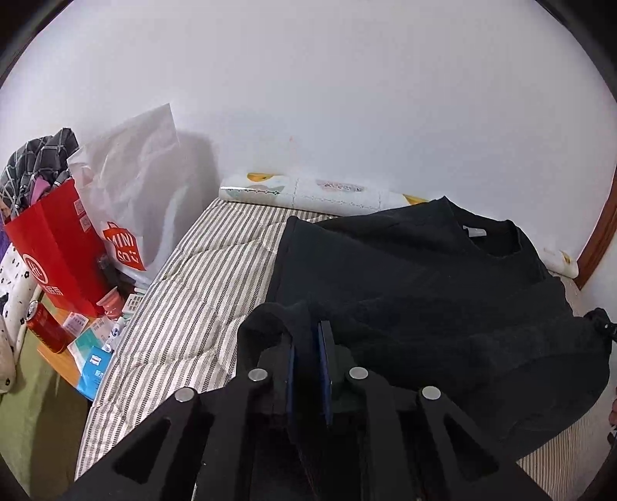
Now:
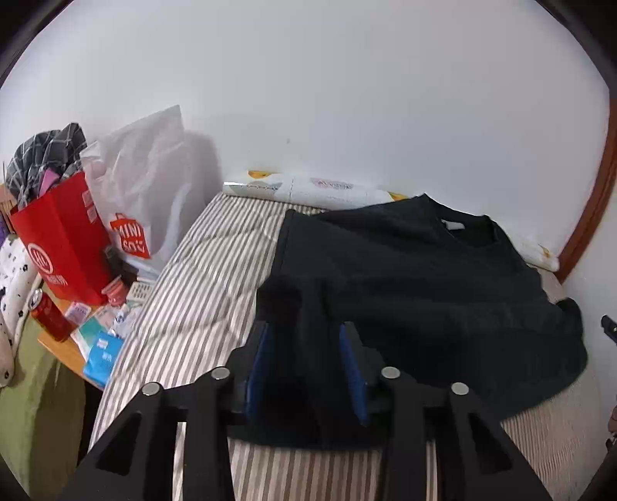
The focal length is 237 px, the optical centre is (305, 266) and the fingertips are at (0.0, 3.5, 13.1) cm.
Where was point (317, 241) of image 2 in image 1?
[323, 255]
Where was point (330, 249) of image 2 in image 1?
[338, 264]
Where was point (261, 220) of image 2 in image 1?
[260, 229]
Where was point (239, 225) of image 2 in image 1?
[235, 235]
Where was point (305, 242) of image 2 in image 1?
[308, 255]
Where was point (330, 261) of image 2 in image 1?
[334, 277]
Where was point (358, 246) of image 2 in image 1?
[370, 260]
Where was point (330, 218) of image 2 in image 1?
[338, 226]
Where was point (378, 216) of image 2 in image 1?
[393, 222]
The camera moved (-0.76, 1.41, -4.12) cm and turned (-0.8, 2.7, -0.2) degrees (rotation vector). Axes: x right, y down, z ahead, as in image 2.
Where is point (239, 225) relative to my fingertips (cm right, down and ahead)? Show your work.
Match in image 1: (235, 235)
Lens distortion: small
With the camera's turn undone = (235, 235) rotated by (0.8, -2.7, 0.2) degrees = (223, 231)
Parallax in x = 223 - 239 = -16 px
Pixels from centre = 223 - 305 = -82 px
Depth = (focal length * move right - pixels from centre * move ahead) / parallax = (237 * (-0.76) - (-82) * (-4.12)) / (-16) = (-180.12 - 337.84) / (-16) = -517.96 / (-16) = 32.4 cm
Right of the camera ~ -9.3 cm
Down from the camera ~ -5.8 cm
Offset = (right, down, depth) - fingertips = (-9.3, -5.8, 32.4) - (0.0, 3.5, 13.1) = (-9.3, -9.3, 19.3) cm
Between the fingers? no
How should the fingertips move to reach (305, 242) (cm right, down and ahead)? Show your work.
Match in image 1: (308, 255)
Lens distortion: small
With the camera's turn undone = (308, 255) rotated by (0.8, -2.7, 0.2) degrees = (297, 252)
Parallax in y = 252 - 242 = 10 px
Pixels from centre = 252 - 266 = -14 px
Depth = (focal length * move down - pixels from centre * move ahead) / parallax = (237 * 1.41 - (-14) * (-4.12)) / 10 = (334.17 - 57.68) / 10 = 276.49 / 10 = 27.6 cm
Right of the camera = (x - centre x) * depth / focal length = (305 - 305) * 27.6 / 237 = 0.0 cm
Down from the camera = (y - centre y) * depth / focal length = (242 - 266) * 27.6 / 237 = -2.8 cm
Offset = (right, down, depth) - fingertips = (0.0, -2.8, 27.6) - (0.0, 3.5, 13.1) = (0.0, -6.3, 14.5) cm
Between the fingers? no
